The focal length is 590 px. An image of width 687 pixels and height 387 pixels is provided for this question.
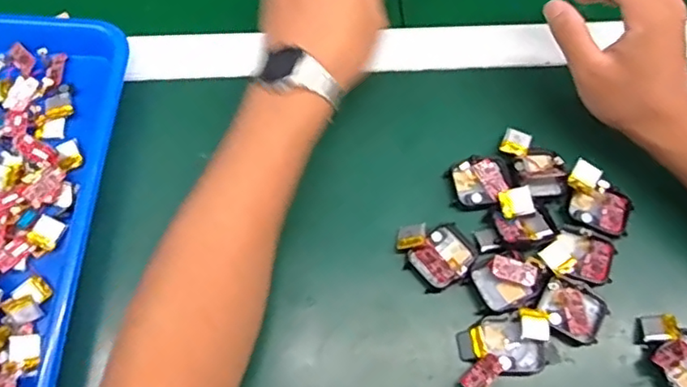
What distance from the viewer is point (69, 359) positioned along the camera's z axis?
15.70 inches

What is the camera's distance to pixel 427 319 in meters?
0.409

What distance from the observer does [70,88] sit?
46.0 cm

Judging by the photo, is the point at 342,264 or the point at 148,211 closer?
the point at 342,264

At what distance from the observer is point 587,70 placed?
1.303 feet

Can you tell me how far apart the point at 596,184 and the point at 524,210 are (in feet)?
0.192

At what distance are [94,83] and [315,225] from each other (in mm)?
206

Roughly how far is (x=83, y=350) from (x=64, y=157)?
139mm

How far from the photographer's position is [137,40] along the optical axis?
47.7 centimetres

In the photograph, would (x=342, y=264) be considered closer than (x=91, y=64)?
Yes

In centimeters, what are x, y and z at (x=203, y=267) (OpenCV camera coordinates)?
(-7.8, 4.1, 32.8)

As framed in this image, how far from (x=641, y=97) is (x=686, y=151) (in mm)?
46

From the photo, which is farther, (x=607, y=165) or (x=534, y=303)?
(x=607, y=165)

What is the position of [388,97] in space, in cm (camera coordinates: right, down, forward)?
(3.5, -7.5, 46.5)

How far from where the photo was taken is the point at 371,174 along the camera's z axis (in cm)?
44.2

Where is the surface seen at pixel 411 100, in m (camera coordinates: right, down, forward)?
(0.054, -0.073, 0.467)

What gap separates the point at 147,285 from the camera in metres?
0.329

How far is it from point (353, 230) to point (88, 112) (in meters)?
0.221

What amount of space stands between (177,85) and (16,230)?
16.0 centimetres

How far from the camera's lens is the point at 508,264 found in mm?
412

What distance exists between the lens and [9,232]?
1.354 feet
